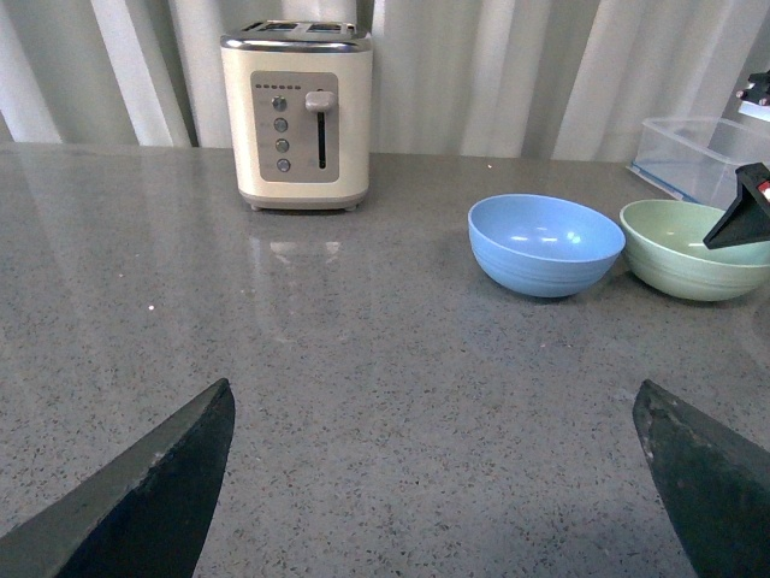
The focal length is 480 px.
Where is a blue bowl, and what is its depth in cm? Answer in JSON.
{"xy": [543, 243], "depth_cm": 47.6}
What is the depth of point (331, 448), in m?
0.280
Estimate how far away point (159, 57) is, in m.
0.692
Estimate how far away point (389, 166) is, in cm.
72.2
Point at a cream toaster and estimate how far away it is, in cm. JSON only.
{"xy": [297, 113], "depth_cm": 48.0}
